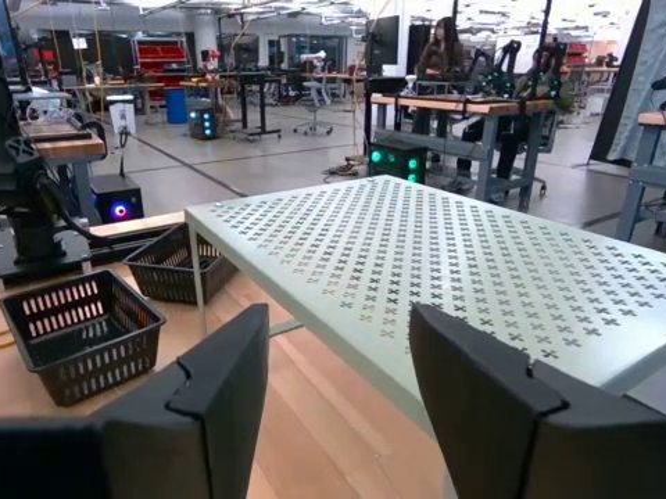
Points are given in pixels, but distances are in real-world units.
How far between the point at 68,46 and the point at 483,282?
5534 mm

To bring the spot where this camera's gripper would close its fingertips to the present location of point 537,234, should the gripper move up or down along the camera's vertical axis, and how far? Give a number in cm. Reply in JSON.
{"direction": "up", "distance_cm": 2.8}

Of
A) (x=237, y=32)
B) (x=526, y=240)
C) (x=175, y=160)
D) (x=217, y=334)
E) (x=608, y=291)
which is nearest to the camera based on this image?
(x=217, y=334)

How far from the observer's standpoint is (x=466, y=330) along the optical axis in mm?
90

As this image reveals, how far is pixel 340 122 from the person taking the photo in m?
5.55

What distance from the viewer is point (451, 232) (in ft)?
1.11

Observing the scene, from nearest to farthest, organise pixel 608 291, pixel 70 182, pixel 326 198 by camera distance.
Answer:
pixel 608 291
pixel 326 198
pixel 70 182

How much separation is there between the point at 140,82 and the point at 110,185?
2.95 m

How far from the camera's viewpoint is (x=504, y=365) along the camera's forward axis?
2.93 inches

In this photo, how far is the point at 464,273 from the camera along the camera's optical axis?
271mm

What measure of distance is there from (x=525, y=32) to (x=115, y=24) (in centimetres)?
408.7

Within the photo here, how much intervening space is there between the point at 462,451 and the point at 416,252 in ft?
0.73

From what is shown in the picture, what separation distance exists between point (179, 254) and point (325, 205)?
31.4 centimetres

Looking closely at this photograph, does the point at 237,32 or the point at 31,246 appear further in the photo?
the point at 237,32

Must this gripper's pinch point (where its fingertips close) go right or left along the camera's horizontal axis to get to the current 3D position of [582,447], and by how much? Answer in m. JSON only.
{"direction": "right", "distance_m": 0.025}

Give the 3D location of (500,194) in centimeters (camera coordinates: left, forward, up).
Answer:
(-132.8, 368.9, 43.9)

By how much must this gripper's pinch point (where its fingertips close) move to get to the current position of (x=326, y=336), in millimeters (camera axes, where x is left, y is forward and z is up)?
(6, 107, -24)

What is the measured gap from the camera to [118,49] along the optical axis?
4.68 metres

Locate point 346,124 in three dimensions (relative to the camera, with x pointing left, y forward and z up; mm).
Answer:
(-152, 5548, 1543)

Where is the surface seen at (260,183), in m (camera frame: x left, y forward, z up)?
(0.593, 3.605, 0.532)

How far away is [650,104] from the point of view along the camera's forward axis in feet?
9.30

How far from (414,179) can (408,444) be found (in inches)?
134.93

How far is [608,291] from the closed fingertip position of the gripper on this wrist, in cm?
20.1

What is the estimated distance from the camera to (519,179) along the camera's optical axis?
3581 mm

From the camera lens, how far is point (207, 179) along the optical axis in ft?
12.22

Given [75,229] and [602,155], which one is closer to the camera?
[75,229]

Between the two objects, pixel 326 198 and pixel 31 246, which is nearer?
pixel 326 198
